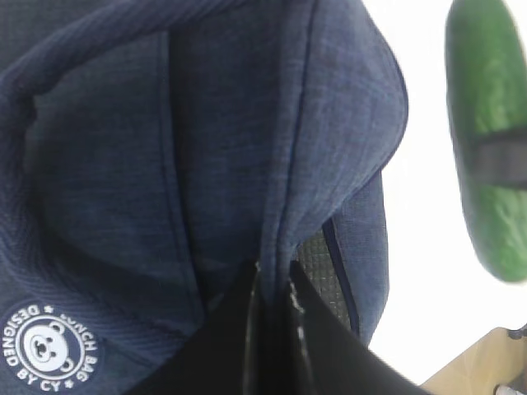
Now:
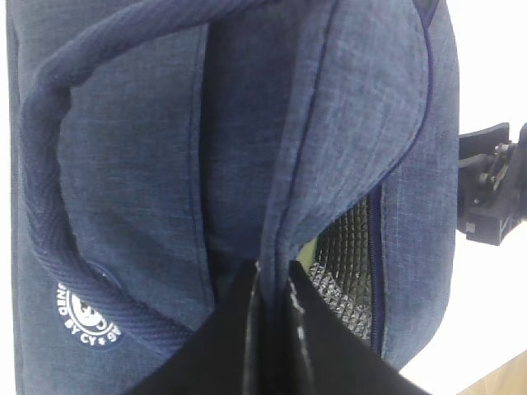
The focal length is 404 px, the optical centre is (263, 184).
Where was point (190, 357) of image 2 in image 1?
on the gripper
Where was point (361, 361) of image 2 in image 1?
on the gripper
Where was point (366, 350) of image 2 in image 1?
on the gripper
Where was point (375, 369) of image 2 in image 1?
on the gripper
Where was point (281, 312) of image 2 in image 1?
on the gripper
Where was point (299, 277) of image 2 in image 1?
on the gripper
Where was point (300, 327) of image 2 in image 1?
on the gripper
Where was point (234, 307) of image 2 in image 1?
on the gripper
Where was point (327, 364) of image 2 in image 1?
on the gripper
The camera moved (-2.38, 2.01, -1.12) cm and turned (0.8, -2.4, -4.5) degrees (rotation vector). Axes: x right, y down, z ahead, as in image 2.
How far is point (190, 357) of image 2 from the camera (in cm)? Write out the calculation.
Match in image 1: it moves with the camera, so can't triangulate
Depth ≈ 7.1 cm
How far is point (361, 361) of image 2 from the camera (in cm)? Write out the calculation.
Match in image 1: it moves with the camera, so can't triangulate
Depth ≈ 6.9 cm
